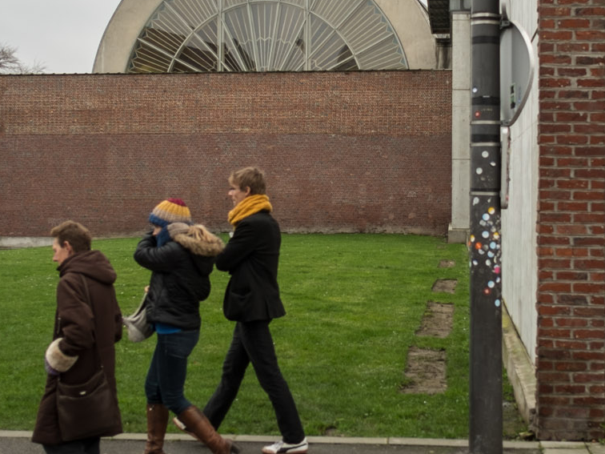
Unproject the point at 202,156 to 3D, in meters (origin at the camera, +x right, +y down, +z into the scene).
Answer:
(-3.74, -2.69, 39.36)

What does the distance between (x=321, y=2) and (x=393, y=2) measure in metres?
3.03

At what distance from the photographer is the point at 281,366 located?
9.93 meters

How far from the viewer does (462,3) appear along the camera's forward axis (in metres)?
32.2

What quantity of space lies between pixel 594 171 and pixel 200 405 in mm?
3742

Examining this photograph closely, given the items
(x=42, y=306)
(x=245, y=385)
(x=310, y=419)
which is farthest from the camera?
(x=42, y=306)

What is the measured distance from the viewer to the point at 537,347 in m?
6.38

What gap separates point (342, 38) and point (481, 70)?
3710 cm

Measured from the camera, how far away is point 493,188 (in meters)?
5.96

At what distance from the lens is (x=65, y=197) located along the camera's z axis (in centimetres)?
4095

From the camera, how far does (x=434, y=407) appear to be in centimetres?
787

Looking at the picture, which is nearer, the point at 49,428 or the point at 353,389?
the point at 49,428

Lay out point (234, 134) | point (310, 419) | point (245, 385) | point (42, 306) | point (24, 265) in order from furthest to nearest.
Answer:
1. point (234, 134)
2. point (24, 265)
3. point (42, 306)
4. point (245, 385)
5. point (310, 419)

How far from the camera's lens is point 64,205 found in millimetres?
41051

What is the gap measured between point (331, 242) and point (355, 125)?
9450 mm

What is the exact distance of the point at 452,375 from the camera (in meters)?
9.37

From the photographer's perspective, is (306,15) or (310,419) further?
(306,15)

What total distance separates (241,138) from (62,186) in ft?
24.6

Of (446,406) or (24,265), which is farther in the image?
(24,265)

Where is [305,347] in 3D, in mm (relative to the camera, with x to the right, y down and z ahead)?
(41, 1295, 10960)

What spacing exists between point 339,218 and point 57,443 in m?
33.6

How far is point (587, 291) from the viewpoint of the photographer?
6319mm

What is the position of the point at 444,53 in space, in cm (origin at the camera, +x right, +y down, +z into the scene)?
(591, -722, 4163)
